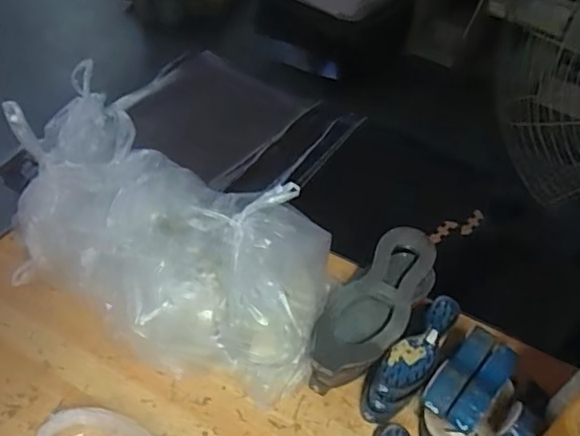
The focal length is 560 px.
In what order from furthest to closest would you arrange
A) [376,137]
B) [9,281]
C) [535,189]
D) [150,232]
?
1. [376,137]
2. [535,189]
3. [9,281]
4. [150,232]

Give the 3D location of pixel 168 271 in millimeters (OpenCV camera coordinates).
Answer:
(-168, 73, 771)

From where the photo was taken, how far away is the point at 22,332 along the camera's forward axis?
80.2cm

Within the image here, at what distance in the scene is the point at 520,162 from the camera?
3.444 feet

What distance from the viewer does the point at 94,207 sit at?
2.561 feet

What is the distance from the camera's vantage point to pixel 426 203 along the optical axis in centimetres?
191.5

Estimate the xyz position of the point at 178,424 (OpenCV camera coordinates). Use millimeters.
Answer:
(-146, 269, 730)

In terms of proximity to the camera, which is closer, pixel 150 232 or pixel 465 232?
pixel 150 232

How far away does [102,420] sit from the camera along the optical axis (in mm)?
671

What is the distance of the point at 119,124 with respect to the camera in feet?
2.943

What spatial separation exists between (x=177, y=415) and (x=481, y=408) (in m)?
0.386

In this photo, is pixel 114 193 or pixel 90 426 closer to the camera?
pixel 90 426

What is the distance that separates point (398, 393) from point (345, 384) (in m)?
0.113

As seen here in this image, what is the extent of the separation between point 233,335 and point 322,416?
0.162 metres

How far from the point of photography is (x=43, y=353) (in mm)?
786

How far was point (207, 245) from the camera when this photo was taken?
80.9cm

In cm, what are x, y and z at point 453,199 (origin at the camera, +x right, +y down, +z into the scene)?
(54.3, -6.3, 185.3)

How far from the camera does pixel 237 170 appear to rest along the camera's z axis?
1.755 metres

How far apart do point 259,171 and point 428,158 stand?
1.933 ft

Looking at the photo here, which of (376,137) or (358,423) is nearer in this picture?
(358,423)

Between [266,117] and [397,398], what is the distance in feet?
4.941

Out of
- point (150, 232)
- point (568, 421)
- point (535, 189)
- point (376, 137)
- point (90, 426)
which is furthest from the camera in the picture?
point (376, 137)

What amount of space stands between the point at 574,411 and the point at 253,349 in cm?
38.6
